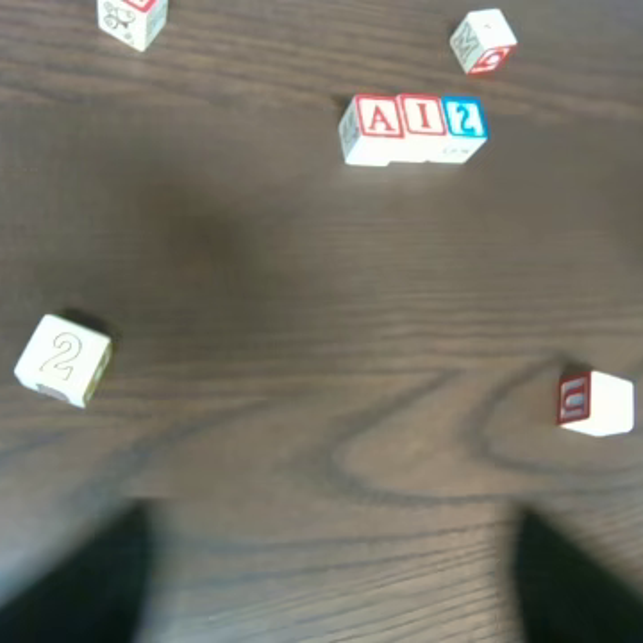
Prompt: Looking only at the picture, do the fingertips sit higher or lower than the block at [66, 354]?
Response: Lower

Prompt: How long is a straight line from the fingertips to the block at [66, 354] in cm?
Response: Around 19.6 cm

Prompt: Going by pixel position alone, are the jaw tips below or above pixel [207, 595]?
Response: Above

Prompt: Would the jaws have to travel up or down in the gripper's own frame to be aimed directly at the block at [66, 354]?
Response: Down

